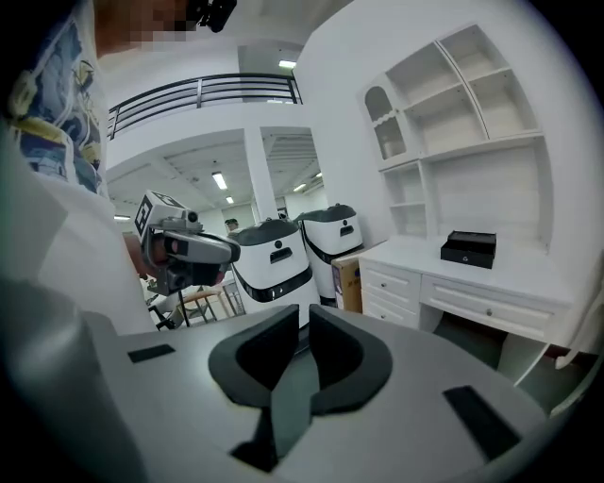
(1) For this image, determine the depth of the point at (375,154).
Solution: 83.9cm
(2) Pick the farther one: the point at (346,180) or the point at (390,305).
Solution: the point at (346,180)
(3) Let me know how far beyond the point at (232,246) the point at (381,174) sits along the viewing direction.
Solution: 69.8cm
